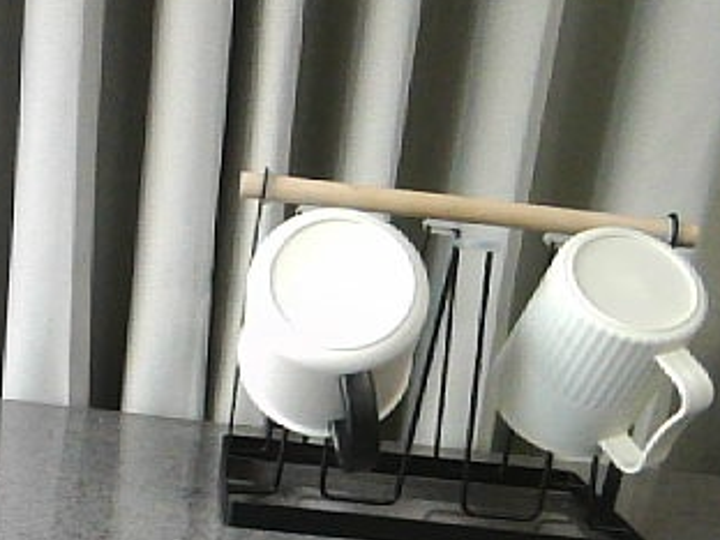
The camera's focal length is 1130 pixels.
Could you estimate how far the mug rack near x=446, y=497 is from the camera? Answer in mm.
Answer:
Approximately 666 millimeters
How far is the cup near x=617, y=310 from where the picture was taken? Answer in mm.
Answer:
Approximately 539 millimeters
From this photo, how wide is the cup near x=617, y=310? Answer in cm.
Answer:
Approximately 10.0 centimeters
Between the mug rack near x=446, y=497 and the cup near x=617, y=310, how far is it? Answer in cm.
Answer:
Approximately 17.1 centimeters
